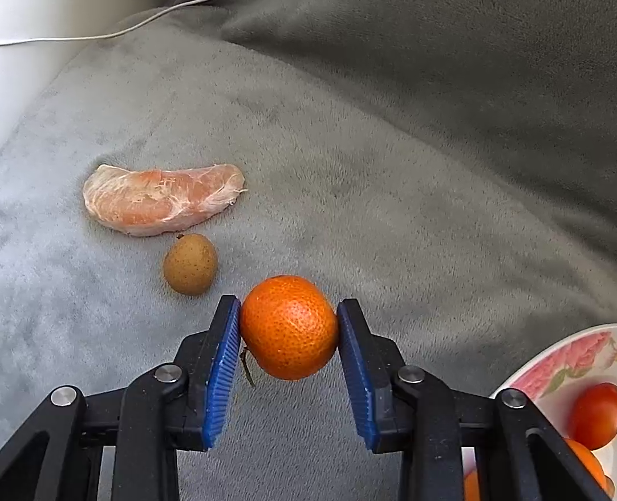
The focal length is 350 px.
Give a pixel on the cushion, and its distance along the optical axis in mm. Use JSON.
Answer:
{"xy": [340, 201], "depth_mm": 174}

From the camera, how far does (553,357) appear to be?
0.115m

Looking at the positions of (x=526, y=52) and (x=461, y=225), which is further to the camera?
(x=461, y=225)

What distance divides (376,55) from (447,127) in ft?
0.201

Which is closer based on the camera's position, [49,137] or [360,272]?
[360,272]

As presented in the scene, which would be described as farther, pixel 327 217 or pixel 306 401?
pixel 327 217

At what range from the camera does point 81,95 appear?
0.224m

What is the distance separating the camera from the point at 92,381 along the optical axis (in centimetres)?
16.2

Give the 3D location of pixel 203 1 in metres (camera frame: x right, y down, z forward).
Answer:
(-0.087, -0.212, 0.236)

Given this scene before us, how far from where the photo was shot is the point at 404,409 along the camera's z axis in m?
0.074

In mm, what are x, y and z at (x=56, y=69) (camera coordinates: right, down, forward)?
(-239, -168, 237)

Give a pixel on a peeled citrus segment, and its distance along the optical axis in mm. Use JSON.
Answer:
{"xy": [161, 199], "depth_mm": 164}

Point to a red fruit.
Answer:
[597,415]

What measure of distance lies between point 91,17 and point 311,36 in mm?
225

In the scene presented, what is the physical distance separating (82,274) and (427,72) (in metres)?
0.236

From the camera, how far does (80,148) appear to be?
0.208 m

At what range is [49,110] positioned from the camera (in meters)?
0.226

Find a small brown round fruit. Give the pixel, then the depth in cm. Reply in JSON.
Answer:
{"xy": [190, 265], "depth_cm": 15.5}

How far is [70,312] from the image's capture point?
0.574 feet

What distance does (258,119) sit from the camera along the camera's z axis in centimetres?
19.2

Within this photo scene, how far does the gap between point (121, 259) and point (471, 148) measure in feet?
0.712
